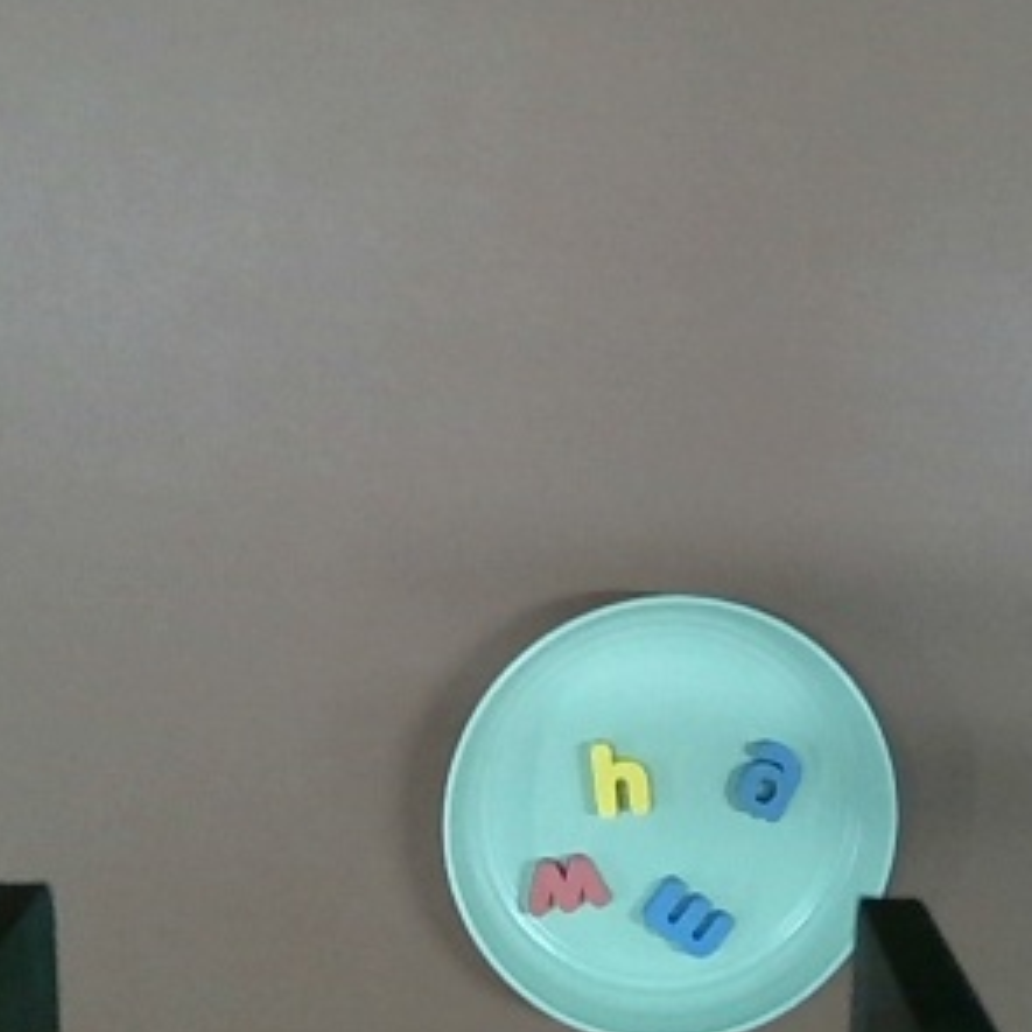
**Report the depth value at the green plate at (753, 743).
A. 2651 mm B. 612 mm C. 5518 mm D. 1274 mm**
B

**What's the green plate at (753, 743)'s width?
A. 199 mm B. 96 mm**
A

